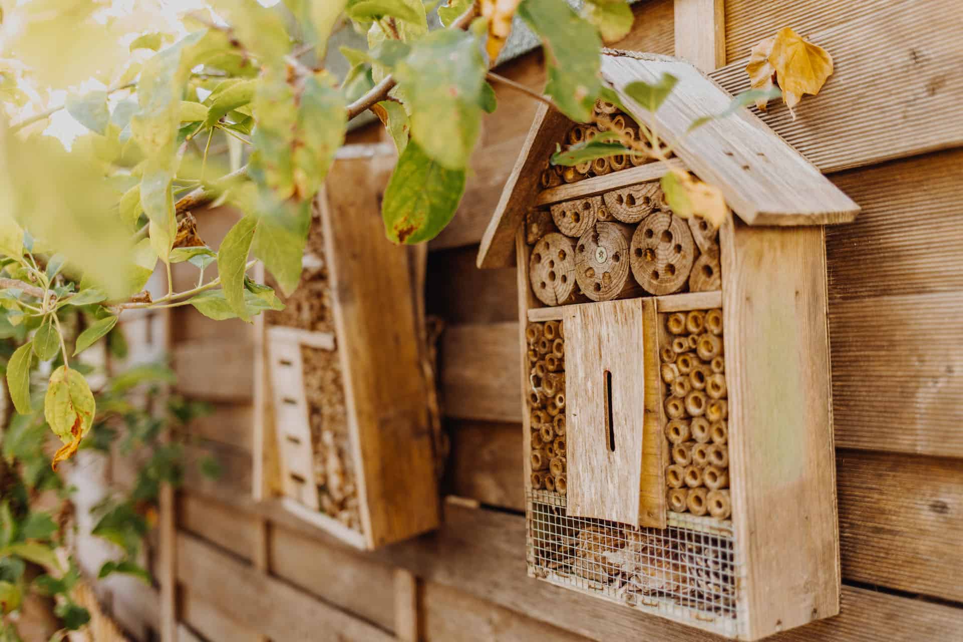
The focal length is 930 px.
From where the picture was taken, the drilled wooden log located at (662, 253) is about 49 centimetres away.
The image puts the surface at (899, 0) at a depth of 51 centimetres.
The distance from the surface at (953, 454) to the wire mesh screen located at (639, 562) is 18 centimetres.
